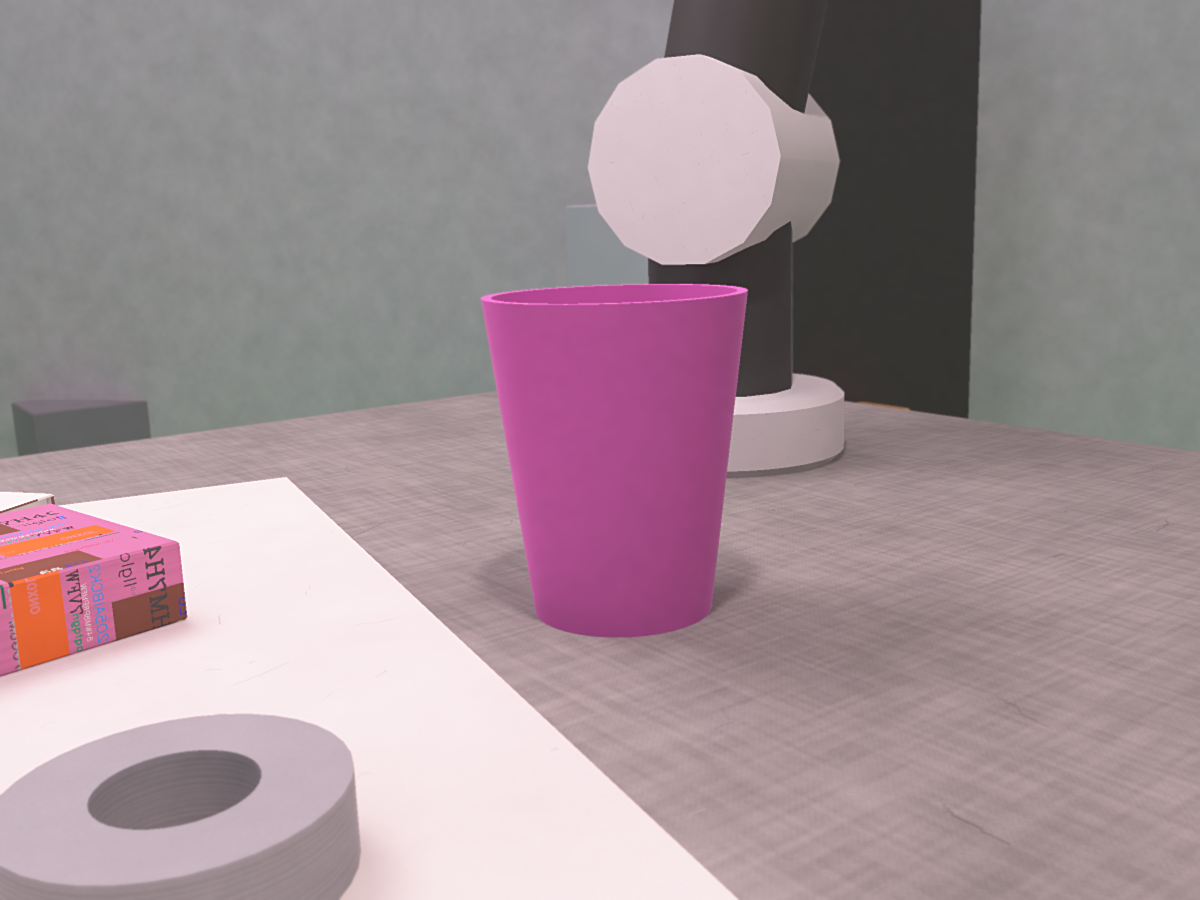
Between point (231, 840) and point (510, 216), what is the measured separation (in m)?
2.60

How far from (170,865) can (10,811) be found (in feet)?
0.14

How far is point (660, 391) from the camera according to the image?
330mm

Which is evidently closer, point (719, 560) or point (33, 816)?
point (33, 816)

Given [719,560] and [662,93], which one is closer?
[719,560]

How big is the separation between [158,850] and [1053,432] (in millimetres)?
545

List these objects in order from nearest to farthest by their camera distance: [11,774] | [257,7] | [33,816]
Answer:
[33,816], [11,774], [257,7]

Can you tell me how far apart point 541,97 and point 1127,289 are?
134.0cm

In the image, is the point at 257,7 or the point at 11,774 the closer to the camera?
the point at 11,774

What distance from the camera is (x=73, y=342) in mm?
3062

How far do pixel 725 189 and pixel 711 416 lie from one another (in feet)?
0.71

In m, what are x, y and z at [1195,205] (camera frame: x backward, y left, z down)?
(-2.401, -1.222, -0.502)

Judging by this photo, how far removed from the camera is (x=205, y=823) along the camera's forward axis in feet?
0.70

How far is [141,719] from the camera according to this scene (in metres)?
0.30

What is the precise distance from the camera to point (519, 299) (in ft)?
1.25

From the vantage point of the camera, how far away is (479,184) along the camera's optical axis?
2.73m

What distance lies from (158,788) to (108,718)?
0.245 feet

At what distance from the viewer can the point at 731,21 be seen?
53.1 centimetres

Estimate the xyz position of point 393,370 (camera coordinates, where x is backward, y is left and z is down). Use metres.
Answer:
(-2.875, 0.507, -0.195)

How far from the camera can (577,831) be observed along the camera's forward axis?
243 millimetres

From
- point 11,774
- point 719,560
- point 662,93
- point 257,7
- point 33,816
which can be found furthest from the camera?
point 257,7

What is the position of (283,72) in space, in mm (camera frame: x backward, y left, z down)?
(-2783, 753, -898)

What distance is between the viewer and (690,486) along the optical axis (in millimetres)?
345
